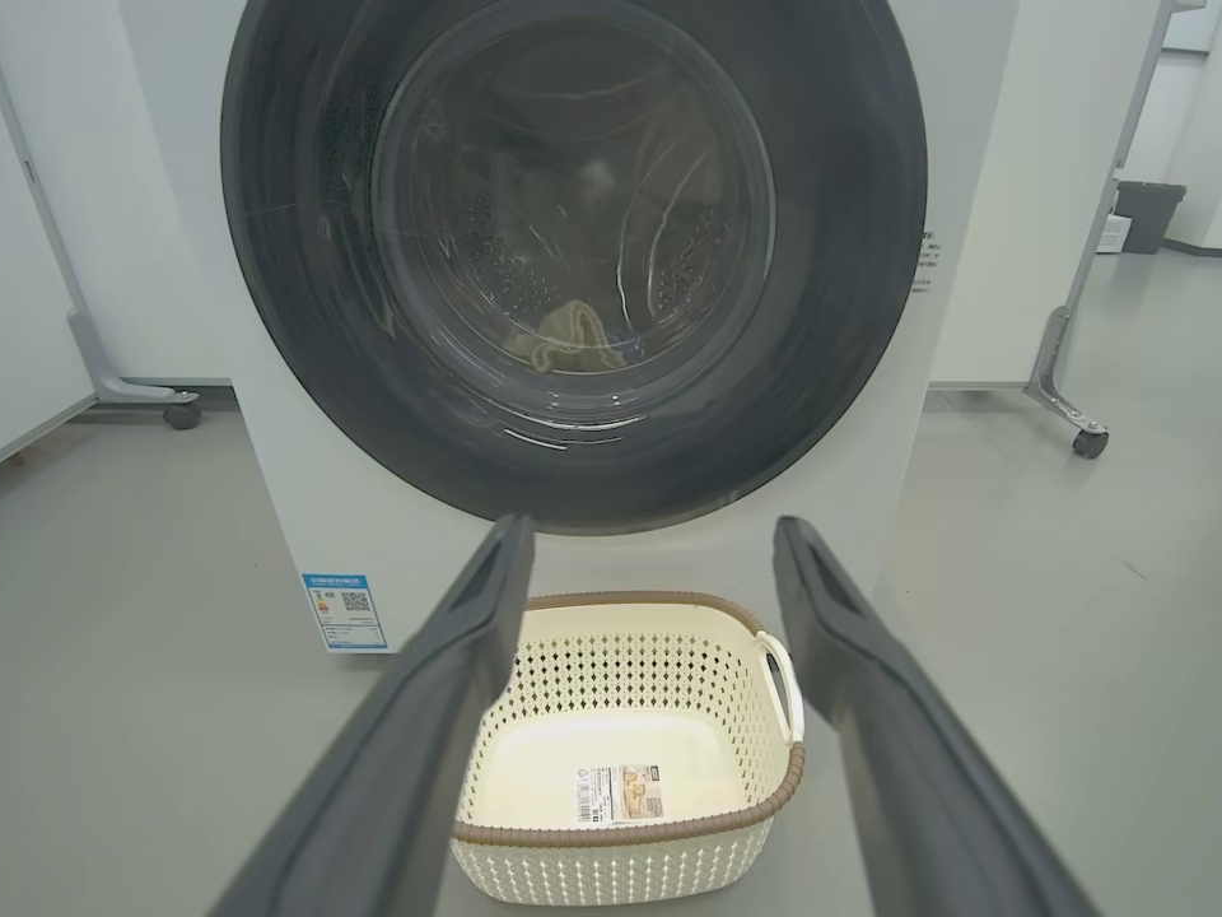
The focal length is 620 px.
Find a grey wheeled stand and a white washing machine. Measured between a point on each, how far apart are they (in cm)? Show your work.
Grey wheeled stand: at (117, 392), depth: about 122.5 cm
White washing machine: at (553, 208), depth: about 52.0 cm
Gap in the image plane: about 100.6 cm
Depth gap = 122.5 - 52.0 = 70.5 cm
Distance = sqrt(gap in the image plane^2 + depth gap^2) = sqrt(100.6^2 + 70.5^2) = 122.8 cm
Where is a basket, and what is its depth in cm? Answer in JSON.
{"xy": [637, 755], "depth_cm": 60.4}
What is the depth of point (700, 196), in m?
0.483
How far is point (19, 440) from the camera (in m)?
1.046
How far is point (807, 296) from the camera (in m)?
0.456
